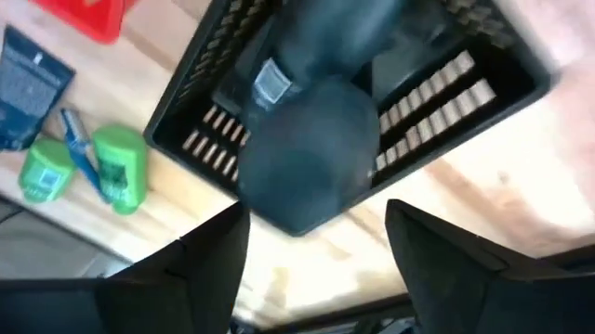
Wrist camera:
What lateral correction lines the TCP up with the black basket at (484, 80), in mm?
Right by 65 mm

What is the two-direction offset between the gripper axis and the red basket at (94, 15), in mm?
Left by 96 mm, up by 71 mm

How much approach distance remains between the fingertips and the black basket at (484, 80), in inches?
About 1.1 in

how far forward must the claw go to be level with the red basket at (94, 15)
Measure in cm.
About 4.5 cm

